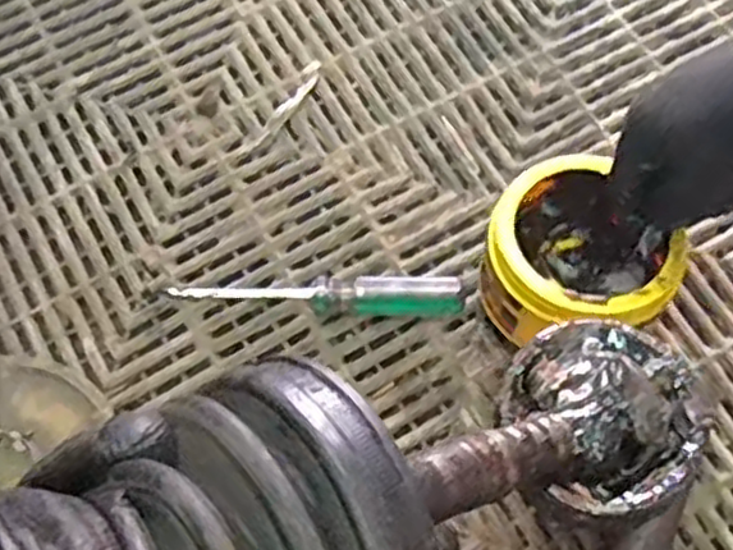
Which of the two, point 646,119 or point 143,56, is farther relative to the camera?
point 143,56

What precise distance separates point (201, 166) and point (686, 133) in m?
0.291

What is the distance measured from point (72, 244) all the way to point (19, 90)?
0.113m

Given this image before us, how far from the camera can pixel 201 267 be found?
20.60 inches

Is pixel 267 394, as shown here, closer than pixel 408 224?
Yes

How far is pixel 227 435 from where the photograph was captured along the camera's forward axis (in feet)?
0.658

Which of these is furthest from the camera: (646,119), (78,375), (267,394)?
(78,375)

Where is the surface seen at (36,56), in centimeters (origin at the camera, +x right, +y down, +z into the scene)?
(-21.3, -14.1, 56.4)

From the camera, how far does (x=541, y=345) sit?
0.362 m

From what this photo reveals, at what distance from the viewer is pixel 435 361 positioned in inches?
20.01

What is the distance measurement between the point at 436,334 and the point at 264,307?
104 mm

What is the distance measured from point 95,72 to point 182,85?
5.7 centimetres

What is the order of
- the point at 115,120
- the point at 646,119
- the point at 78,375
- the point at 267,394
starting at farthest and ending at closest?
the point at 115,120, the point at 78,375, the point at 646,119, the point at 267,394

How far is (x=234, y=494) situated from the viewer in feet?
0.659

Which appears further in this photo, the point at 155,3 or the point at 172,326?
the point at 155,3

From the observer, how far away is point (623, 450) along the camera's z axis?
337 mm

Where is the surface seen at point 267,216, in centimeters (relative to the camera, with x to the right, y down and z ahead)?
(-6.0, -3.6, 53.4)

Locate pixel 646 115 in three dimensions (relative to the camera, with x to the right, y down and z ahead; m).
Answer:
(0.137, -0.078, 0.423)

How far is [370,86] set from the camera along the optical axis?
0.563 metres

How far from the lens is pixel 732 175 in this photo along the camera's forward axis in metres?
0.377

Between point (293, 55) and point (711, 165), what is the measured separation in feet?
0.950

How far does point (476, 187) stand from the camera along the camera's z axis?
0.547 m

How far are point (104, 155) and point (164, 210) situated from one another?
54mm
